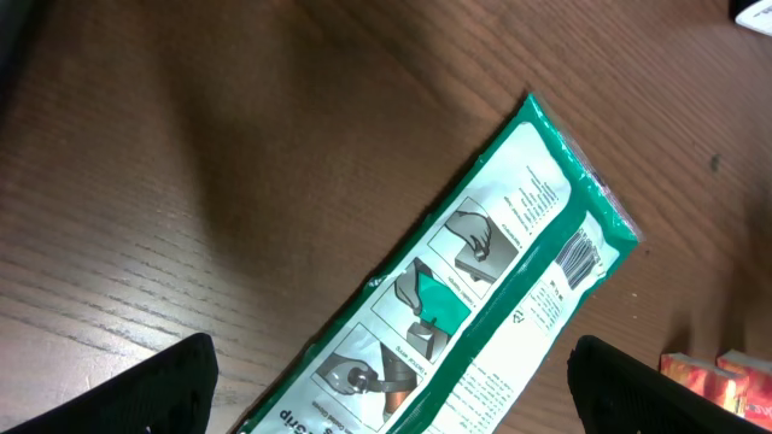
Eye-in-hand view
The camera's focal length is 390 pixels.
> Should you shift left or right to be lined up with the green packet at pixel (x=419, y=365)?
Right
> In gripper-forward terms, how far away is the green packet from the tips?
About 92 millimeters
